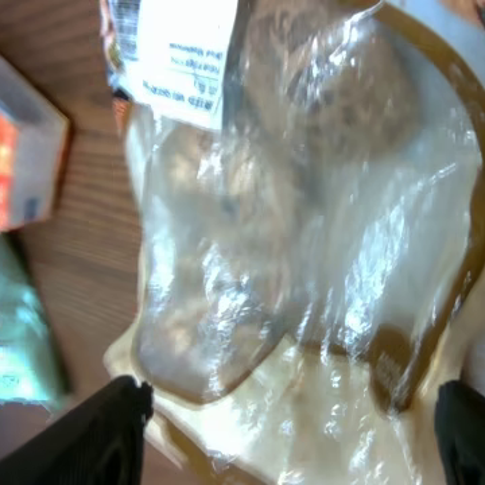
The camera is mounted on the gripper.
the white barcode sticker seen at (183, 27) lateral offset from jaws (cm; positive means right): -2.7
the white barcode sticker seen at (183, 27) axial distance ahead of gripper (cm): 4.1
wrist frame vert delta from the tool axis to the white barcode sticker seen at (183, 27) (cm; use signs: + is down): -7.4
